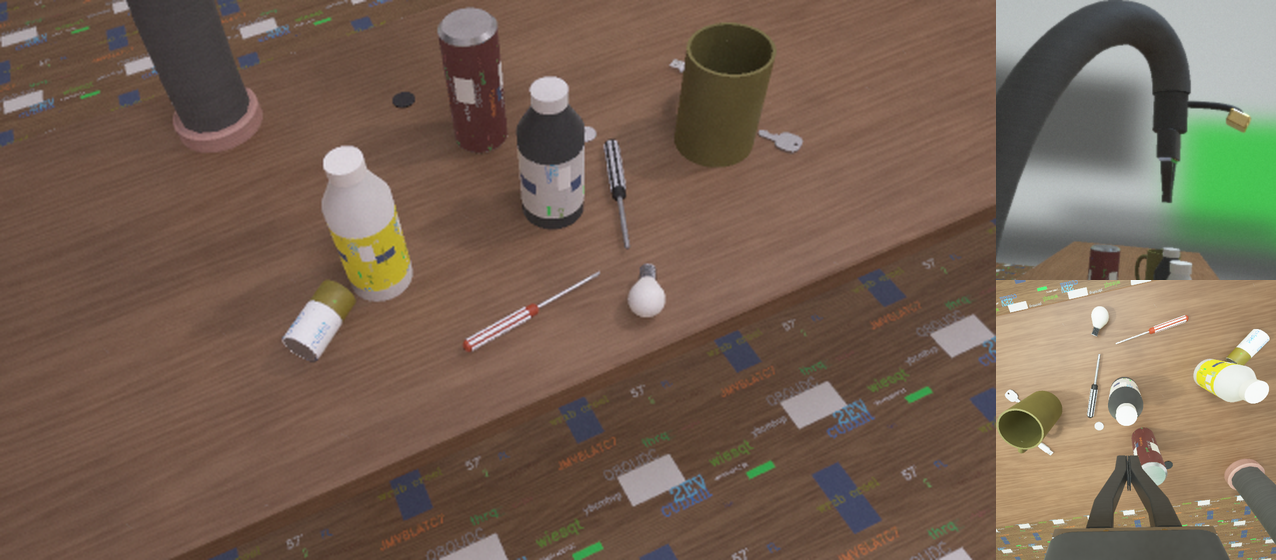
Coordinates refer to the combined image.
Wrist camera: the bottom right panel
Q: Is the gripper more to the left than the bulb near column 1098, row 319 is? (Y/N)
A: N
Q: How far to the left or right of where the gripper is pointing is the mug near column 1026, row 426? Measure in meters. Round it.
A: 0.19 meters to the left
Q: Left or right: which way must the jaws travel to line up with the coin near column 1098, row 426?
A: Left
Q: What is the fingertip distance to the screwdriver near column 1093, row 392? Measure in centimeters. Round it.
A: Approximately 21 centimeters
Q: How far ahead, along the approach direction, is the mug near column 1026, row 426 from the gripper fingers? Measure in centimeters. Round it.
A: Approximately 18 centimeters
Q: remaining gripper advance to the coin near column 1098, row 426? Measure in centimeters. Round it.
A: Approximately 22 centimeters
